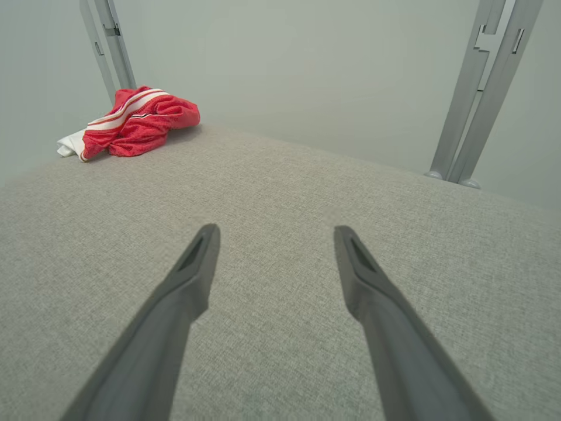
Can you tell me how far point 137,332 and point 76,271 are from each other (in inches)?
8.30

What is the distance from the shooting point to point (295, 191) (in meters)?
0.30

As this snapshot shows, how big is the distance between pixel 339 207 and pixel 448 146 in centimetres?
42.3

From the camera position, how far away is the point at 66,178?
351 millimetres

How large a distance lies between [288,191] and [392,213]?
0.10m

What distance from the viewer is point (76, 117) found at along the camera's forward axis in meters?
0.84

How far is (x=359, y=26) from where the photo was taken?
550mm

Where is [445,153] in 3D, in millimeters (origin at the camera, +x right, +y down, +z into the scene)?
(328, -114, 587)

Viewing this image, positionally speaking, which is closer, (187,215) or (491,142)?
(187,215)

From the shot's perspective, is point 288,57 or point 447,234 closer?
point 447,234

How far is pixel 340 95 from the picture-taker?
63.7 cm

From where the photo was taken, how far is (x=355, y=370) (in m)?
0.16

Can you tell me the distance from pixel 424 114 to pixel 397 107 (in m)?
0.05

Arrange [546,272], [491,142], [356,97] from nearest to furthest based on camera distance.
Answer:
[546,272] → [491,142] → [356,97]

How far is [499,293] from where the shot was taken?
19.8 centimetres

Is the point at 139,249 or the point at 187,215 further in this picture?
the point at 187,215

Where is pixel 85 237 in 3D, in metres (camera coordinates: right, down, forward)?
(-0.180, 0.025, 0.254)

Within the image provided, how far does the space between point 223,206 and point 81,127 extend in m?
0.84

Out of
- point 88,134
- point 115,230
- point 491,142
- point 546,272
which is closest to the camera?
point 546,272

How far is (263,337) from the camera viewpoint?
176 mm

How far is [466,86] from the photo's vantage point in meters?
0.51

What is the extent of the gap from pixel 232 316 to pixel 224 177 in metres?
0.18

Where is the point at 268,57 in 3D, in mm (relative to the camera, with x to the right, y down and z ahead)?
(-29, -366, 681)
